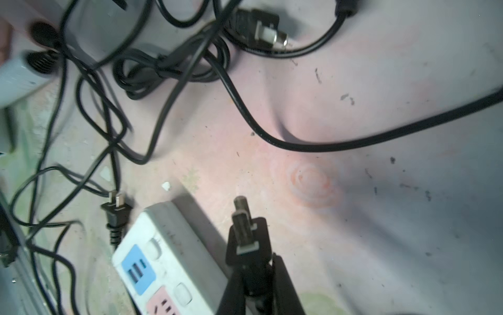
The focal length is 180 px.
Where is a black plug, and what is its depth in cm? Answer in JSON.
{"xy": [118, 209], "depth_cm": 19.2}
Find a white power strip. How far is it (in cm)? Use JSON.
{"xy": [173, 278], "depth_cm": 14.0}
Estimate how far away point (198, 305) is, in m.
0.132
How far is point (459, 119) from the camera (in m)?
0.095
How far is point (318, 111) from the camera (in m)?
0.121
